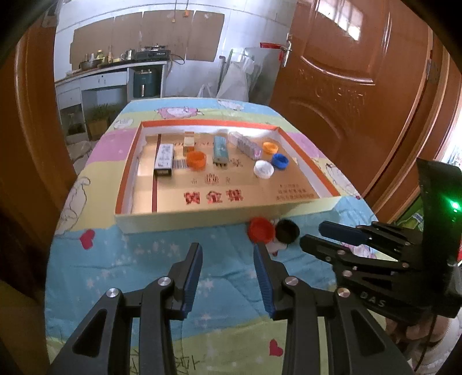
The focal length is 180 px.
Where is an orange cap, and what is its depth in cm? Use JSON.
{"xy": [196, 159], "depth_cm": 26.3}
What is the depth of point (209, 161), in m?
0.272
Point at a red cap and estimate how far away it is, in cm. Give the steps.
Location: (260, 231)
Opposite edges: (247, 229), (275, 231)
Apparent size = √((275 - 247)² + (231 - 229)²) = 28 px
Real size ≈ 3.3 cm
Distance from the camera = focal length × real size / apparent size = 180 × 3.3 / 28 = 21.2 cm
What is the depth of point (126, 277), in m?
0.136
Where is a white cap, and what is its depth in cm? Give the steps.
Location: (263, 170)
Opposite edges: (254, 166), (273, 172)
Apparent size = √((273 - 254)² + (172 - 166)²) = 20 px
Real size ≈ 3.1 cm
Distance from the camera = focal length × real size / apparent size = 180 × 3.1 / 20 = 27.9 cm
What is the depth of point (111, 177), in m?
0.214
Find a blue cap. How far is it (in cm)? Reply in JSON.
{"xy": [279, 160], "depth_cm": 31.0}
